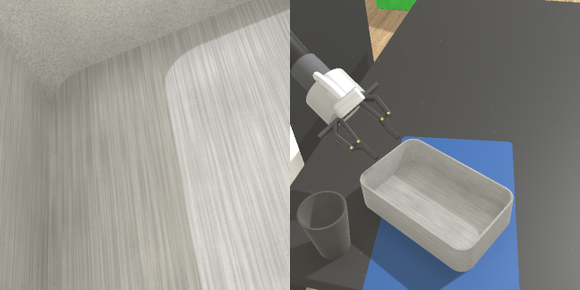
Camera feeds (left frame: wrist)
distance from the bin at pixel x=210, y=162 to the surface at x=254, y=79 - 44 mm
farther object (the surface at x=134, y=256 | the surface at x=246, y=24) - the surface at x=246, y=24
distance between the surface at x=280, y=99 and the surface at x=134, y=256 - 84 mm
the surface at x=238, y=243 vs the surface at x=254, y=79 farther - the surface at x=254, y=79
